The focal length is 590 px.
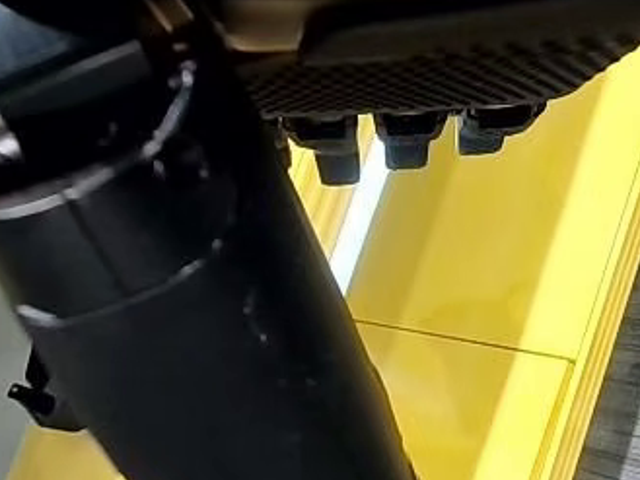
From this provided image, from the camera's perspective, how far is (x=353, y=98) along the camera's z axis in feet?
0.240

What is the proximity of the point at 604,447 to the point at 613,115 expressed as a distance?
1.368 ft

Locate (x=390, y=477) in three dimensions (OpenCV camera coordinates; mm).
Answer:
(9, 30, 72)

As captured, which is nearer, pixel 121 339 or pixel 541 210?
pixel 121 339

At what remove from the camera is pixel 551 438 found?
0.519 meters

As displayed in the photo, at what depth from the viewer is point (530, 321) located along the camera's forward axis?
587 millimetres

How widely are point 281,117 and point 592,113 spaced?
0.639 m

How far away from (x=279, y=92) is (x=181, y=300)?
1.09 inches

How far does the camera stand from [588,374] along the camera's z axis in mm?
540

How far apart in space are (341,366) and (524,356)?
0.559 metres

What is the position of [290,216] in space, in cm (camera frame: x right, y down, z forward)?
(-0.3, -0.2, 6.2)

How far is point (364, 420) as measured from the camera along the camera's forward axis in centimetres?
6.8

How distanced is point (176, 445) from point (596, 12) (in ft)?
0.186

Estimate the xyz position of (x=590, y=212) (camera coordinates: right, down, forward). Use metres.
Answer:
(0.272, -0.028, 0.590)

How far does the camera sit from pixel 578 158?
629 mm

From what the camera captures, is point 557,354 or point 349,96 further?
point 557,354

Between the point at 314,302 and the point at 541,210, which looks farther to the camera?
the point at 541,210

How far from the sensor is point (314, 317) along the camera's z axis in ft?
0.204

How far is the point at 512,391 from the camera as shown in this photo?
567 millimetres

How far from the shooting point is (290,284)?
0.060 meters

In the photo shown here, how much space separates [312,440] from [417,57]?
0.041 meters
